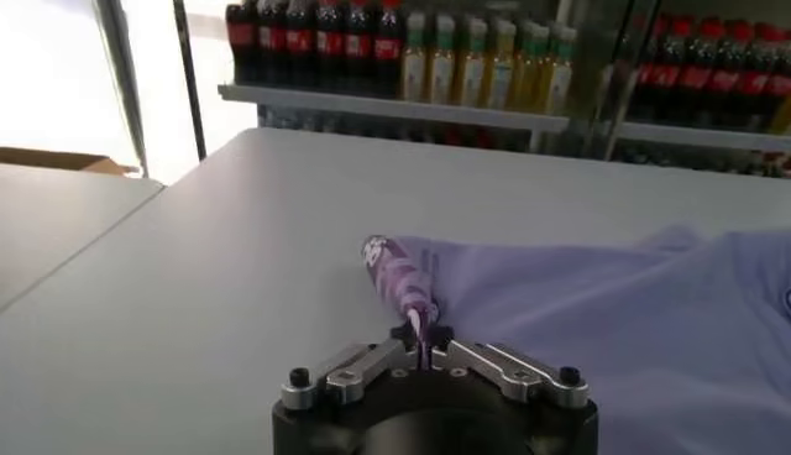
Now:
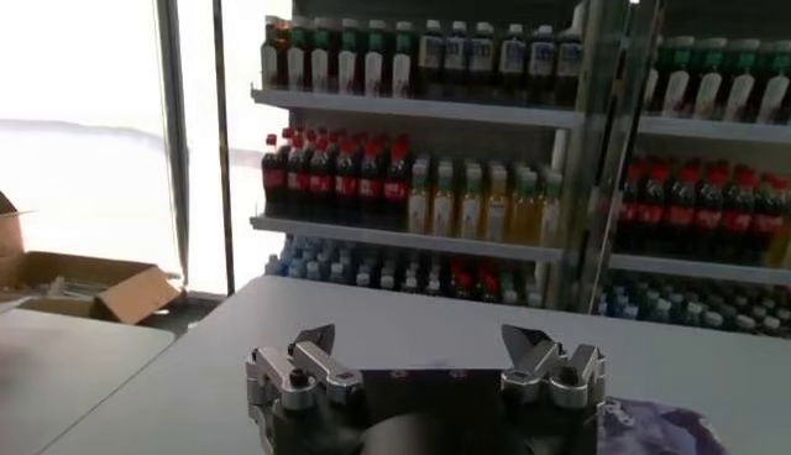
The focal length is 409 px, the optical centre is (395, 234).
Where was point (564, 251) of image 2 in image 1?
[571, 120]
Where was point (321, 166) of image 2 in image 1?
[300, 19]
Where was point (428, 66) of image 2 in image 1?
out of view
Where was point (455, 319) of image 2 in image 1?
[492, 166]
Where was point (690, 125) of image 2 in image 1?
out of view
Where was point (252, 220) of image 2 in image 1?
[221, 89]
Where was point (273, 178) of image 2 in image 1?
[242, 34]
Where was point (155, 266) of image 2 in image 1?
[106, 158]
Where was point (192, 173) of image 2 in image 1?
[134, 44]
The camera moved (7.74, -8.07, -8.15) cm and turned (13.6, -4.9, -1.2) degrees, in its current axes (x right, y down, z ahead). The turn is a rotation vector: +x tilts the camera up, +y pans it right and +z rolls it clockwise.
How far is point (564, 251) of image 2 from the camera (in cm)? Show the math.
In image 1: (571, 120)
Lens distortion: small
Without the rotation = (571, 120) rotated by (-13.6, 4.9, 1.2) degrees = (608, 221)
Parallax in x = 608 - 564 = 44 px
Pixels from centre = 608 - 395 = 213 px
Depth = (focal length × move right - pixels from centre × move ahead) / parallax = (409 × 7.74 - 213 × (-8.15)) / 44 = (3165.66 - (-1735.95)) / 44 = 4901.61 / 44 = 111.4 cm
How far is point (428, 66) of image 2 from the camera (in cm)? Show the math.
In image 1: out of view, so can't triangulate
Depth ≈ 107.2 cm
